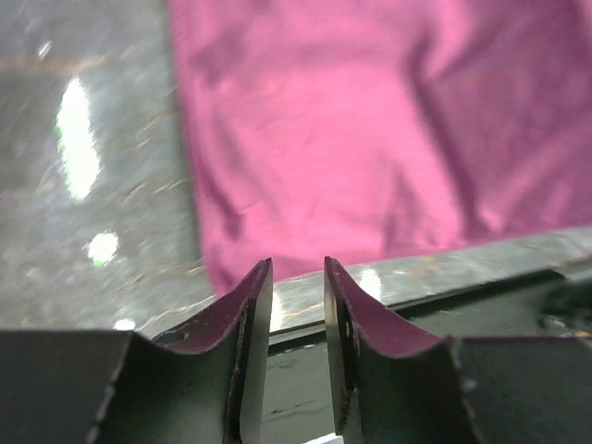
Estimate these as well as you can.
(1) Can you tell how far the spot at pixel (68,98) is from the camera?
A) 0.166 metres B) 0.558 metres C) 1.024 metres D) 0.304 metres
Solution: A) 0.166 metres
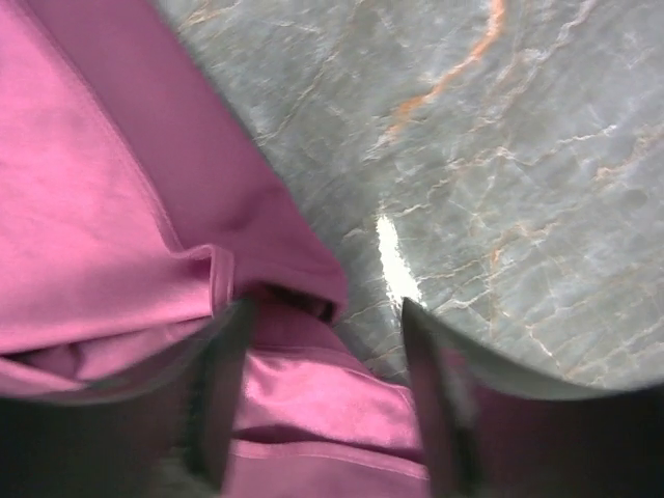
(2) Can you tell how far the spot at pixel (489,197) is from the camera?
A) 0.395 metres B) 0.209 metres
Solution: B) 0.209 metres
